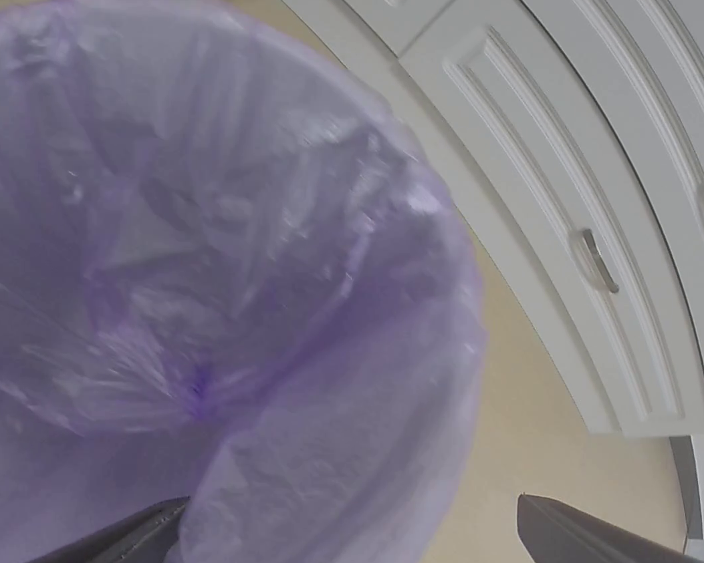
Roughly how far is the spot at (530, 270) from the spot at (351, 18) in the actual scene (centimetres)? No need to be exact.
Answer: Straight line: 48 cm.
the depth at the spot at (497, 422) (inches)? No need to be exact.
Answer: The depth is 18 in.
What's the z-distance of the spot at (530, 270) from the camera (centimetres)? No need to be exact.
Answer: Close to 53 cm.
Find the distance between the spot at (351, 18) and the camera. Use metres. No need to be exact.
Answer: I'd say 0.47 m.
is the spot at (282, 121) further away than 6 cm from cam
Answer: Yes.
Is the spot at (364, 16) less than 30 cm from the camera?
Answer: No.
